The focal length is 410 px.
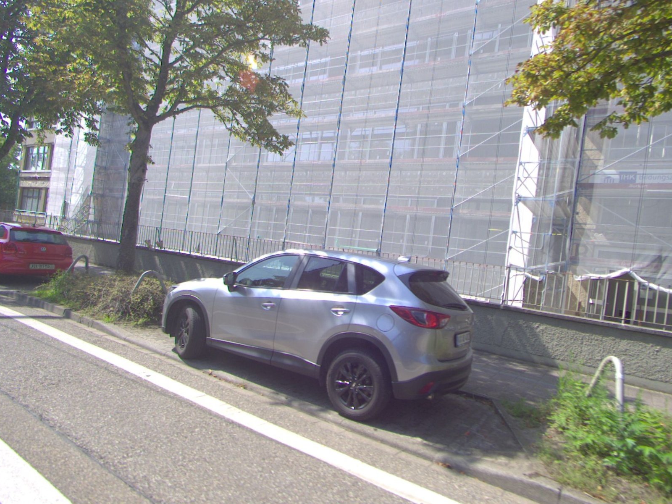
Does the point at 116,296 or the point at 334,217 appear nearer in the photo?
the point at 116,296

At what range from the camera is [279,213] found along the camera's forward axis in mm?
21821

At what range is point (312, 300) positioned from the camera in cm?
454

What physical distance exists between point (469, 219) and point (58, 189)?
35438 mm

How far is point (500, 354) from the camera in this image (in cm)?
791

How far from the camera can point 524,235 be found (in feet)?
38.6

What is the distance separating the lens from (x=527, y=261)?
14502 mm

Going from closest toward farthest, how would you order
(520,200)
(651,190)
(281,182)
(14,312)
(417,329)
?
(417,329), (14,312), (651,190), (520,200), (281,182)

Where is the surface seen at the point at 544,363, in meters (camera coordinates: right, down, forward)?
(3.88, 1.99, 7.46)

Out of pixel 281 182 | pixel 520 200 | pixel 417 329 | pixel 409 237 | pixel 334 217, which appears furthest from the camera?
pixel 281 182

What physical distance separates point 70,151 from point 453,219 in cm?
3366

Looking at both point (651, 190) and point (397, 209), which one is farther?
point (397, 209)

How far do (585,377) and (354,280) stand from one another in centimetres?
503

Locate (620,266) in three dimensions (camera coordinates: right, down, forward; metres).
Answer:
(7.71, 0.37, 10.82)

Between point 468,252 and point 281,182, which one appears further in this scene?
point 281,182

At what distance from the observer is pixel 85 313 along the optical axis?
24.5 ft

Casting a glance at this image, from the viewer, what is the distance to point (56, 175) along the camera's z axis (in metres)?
37.0

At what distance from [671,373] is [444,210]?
35.8 feet

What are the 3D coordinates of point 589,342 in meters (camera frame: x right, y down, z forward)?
(4.48, 1.55, 7.06)

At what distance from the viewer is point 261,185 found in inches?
984

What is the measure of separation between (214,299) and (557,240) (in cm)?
984

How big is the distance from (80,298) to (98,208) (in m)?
27.5

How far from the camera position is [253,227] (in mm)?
22753
